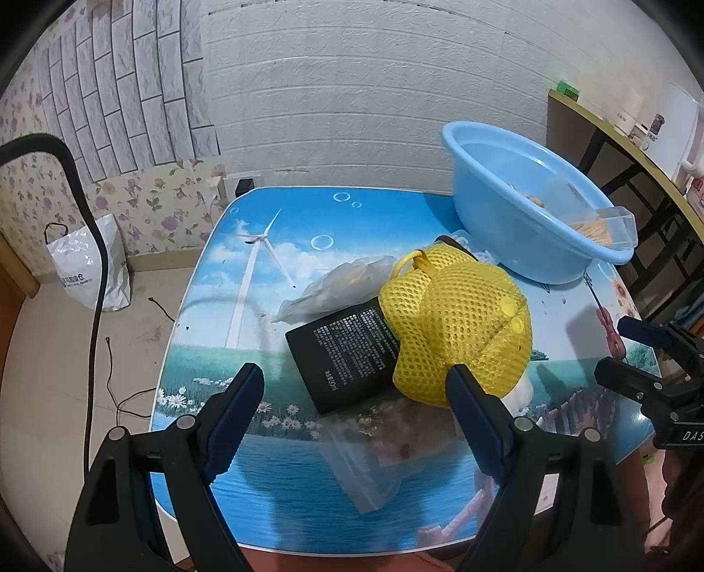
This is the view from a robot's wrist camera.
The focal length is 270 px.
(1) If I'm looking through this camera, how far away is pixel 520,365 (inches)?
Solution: Around 4.8 in.
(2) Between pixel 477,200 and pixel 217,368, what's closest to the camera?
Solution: The closer one is pixel 217,368.
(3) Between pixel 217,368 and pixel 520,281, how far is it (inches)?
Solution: About 11.4 in, straight-line.
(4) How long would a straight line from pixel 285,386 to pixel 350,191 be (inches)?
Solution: They're about 9.4 in apart.
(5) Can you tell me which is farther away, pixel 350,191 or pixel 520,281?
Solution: The more distant is pixel 350,191.
